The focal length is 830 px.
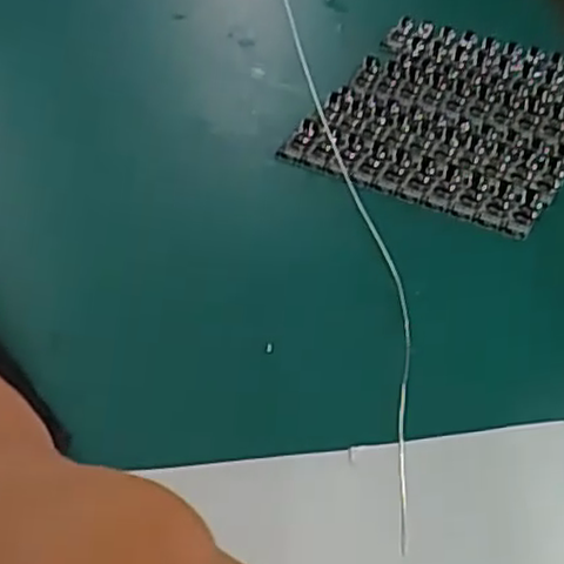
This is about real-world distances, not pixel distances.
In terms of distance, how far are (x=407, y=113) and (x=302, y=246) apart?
0.243 ft

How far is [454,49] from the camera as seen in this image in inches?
15.27

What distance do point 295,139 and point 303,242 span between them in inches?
1.86

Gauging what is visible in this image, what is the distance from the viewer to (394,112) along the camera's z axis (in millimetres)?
354

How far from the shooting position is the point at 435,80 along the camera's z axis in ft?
1.202

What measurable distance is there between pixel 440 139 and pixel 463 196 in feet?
0.110

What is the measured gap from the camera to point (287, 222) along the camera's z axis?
37.3 centimetres

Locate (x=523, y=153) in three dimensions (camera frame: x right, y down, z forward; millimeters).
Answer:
(96, -51, 327)

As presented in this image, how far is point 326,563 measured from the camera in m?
0.214

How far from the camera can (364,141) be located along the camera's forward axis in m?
0.341

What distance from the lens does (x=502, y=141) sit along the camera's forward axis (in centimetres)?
33.4

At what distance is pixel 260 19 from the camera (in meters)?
0.430

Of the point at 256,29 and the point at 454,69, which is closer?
the point at 454,69

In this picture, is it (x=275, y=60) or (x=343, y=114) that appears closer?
(x=343, y=114)

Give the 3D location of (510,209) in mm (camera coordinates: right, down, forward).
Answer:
(87, -27, 311)

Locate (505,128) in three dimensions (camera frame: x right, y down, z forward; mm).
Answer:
(93, -63, 343)

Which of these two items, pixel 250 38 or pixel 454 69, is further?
pixel 250 38

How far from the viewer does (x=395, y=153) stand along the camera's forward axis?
0.335 meters

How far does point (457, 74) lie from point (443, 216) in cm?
9.1

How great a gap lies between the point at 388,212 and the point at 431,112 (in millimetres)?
59

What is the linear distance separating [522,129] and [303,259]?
0.363 ft
